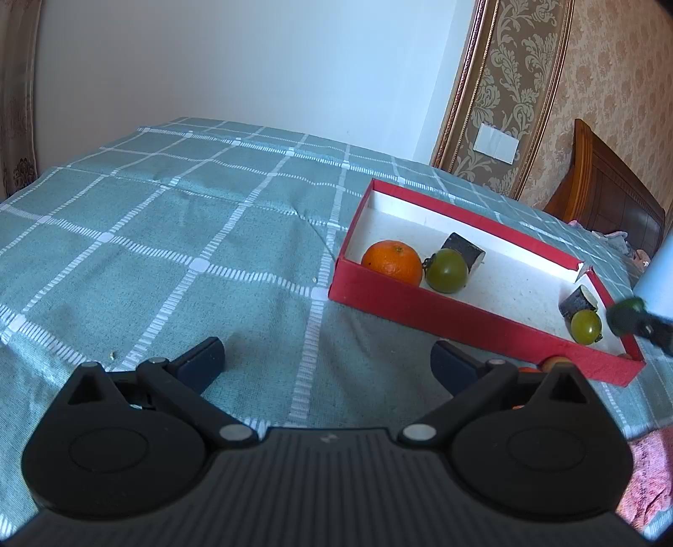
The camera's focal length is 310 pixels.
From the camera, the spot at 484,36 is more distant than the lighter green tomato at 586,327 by 384 mm.
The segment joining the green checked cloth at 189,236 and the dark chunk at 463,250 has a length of 223 mm.
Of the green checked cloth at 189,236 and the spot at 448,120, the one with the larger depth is the spot at 448,120.
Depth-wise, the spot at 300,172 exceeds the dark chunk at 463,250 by 155 mm.
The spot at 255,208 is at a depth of 288 mm.
